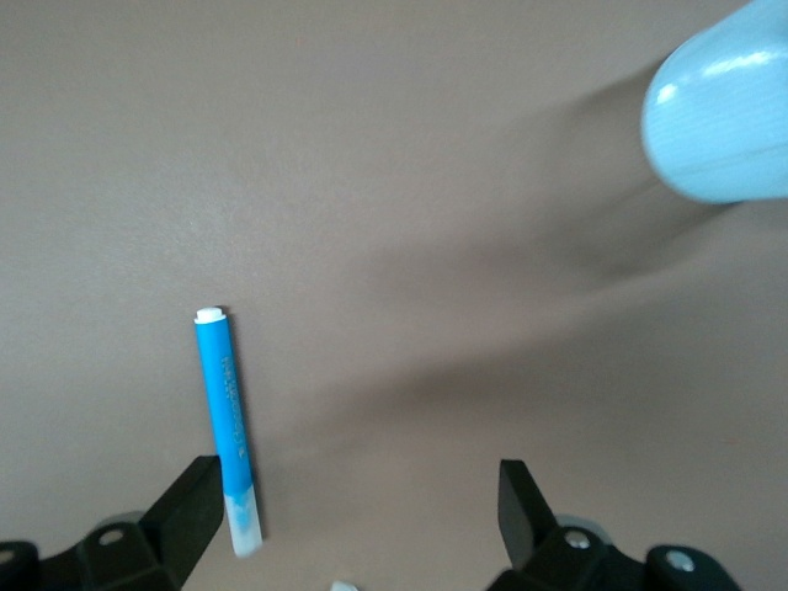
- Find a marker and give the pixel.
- (229, 431)
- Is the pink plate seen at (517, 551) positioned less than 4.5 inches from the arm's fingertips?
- There isn't a pink plate in this view.
